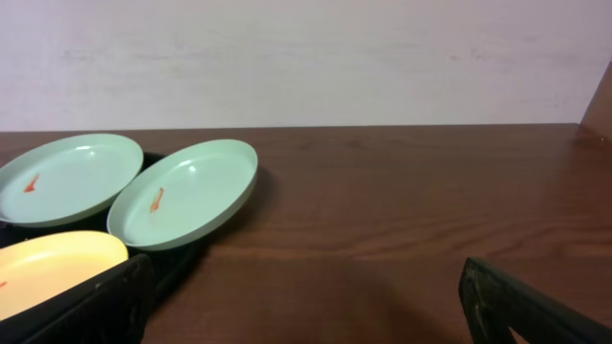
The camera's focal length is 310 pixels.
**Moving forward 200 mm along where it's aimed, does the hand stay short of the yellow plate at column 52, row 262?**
No.

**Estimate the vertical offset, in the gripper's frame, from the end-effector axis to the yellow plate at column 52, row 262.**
Down by 141 mm.

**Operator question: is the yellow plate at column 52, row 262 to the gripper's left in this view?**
Yes.

